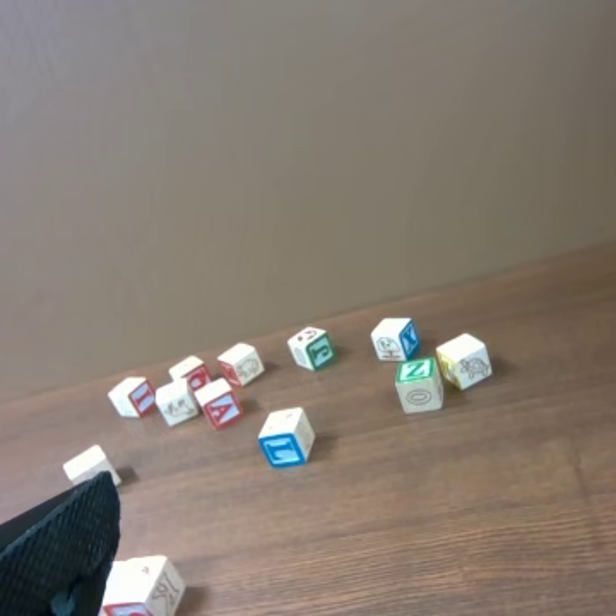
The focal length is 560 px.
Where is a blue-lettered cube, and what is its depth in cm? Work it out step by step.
Pixel: (284, 438)
Edge pixels: (283, 409), (291, 466)
Span in pixels = sqrt((291 - 283)^2 + (466 - 409)^2) = 58 px
Physical span ≈ 4.4 cm
Depth = focal length * physical span / span in pixels = 560 * 4.4 / 58 = 42.5 cm
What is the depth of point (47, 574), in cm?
7.6
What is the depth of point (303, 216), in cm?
60.8
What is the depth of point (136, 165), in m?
0.585
